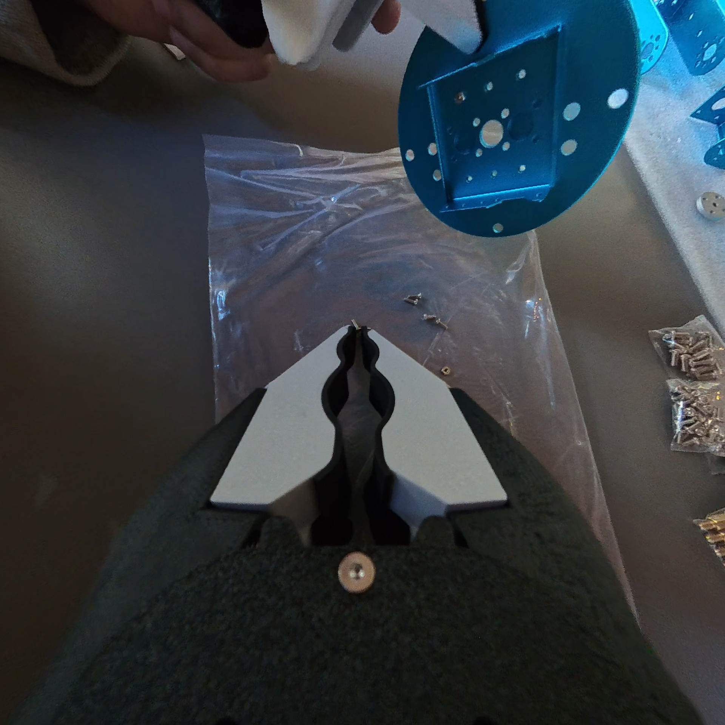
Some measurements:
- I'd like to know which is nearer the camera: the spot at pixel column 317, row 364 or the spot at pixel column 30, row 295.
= spot at pixel column 317, row 364
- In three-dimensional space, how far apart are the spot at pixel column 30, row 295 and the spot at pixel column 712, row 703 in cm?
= 35.3
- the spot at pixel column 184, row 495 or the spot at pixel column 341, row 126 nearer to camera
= spot at pixel column 184, row 495
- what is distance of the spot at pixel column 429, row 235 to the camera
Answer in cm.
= 17.5
